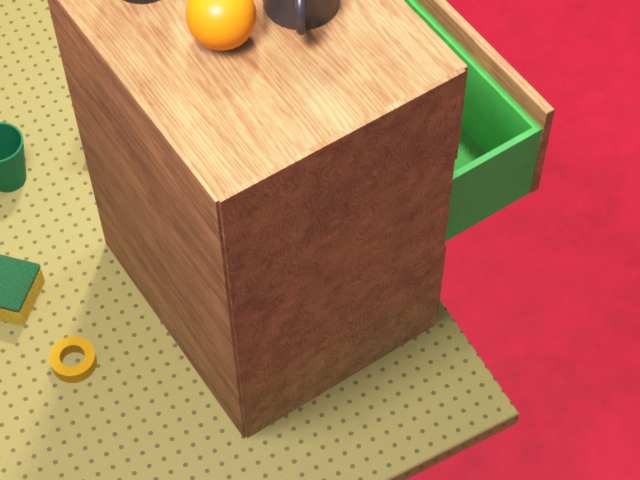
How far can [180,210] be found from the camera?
1.428m

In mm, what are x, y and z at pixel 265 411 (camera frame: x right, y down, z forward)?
(-66, 208, 1681)

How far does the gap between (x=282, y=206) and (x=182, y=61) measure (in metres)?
0.181

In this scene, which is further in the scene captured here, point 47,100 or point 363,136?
point 47,100

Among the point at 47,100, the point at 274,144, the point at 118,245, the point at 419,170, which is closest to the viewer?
the point at 274,144

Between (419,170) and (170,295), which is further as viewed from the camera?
(170,295)

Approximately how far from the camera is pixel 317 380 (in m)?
1.705

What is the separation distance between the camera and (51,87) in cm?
202.9

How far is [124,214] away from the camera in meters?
1.676

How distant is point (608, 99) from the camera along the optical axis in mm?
2969

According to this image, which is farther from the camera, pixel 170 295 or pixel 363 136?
pixel 170 295

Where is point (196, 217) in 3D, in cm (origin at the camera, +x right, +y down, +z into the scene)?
(-12.4, -2.3, 138.5)

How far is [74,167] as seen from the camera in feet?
6.382

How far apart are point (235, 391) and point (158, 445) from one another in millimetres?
150

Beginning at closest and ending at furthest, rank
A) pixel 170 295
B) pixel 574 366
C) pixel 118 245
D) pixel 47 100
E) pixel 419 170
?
pixel 419 170
pixel 170 295
pixel 118 245
pixel 47 100
pixel 574 366

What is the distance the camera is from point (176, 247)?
152.3 centimetres

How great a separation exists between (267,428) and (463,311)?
3.352ft

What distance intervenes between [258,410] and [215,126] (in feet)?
1.478

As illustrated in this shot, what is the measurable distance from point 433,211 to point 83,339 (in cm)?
50.1

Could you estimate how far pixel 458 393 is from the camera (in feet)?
5.706

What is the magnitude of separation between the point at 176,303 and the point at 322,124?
0.408 m

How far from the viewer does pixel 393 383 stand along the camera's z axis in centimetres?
174.8

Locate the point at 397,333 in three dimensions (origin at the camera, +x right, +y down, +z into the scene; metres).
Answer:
(0.098, 0.118, 1.744)
